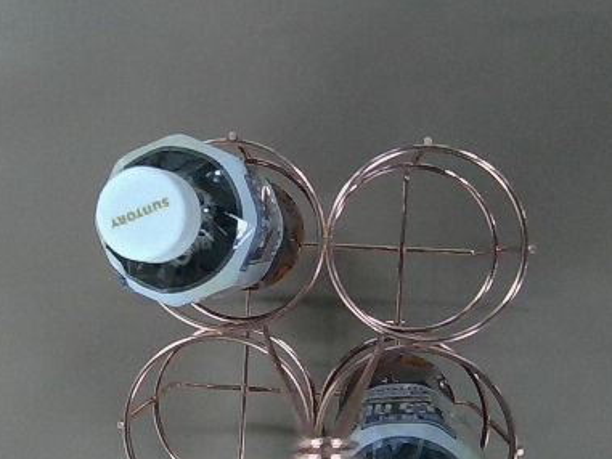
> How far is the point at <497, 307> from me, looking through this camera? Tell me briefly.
Around 18.8 inches.
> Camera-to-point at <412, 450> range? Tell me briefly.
Looks like 10.9 inches.
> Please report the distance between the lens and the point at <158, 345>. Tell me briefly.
About 19.0 inches from the camera.
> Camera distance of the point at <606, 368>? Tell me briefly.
About 19.2 inches.
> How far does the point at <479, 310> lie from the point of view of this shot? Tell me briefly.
It's roughly 18.9 inches from the lens.
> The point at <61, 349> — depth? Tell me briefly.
Roughly 19.0 inches from the viewpoint.
